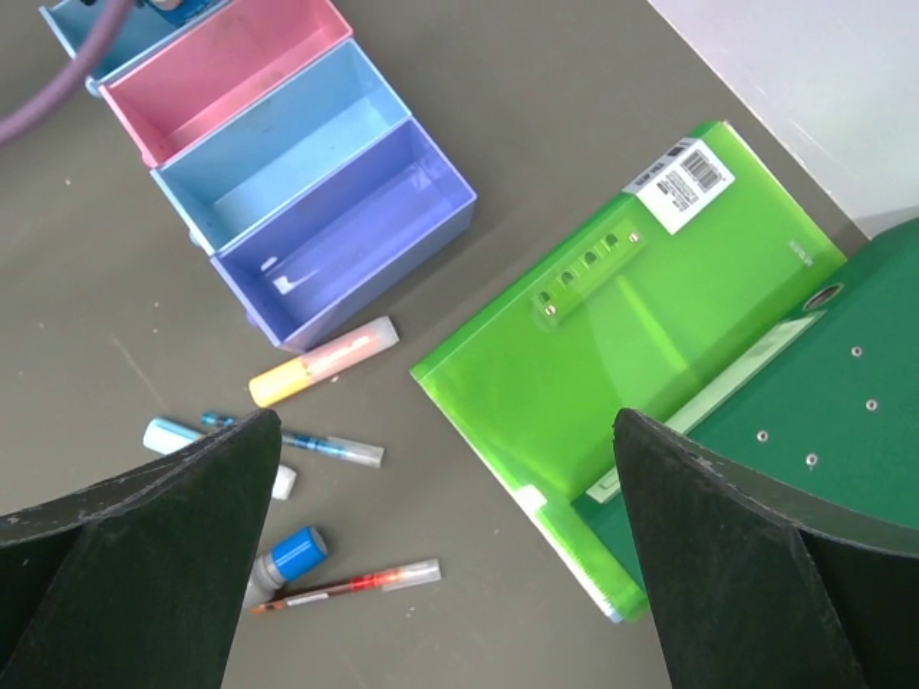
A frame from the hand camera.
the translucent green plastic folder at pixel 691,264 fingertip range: 0.353 m
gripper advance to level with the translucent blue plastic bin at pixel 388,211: 0.291 m
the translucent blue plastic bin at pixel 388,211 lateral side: Left
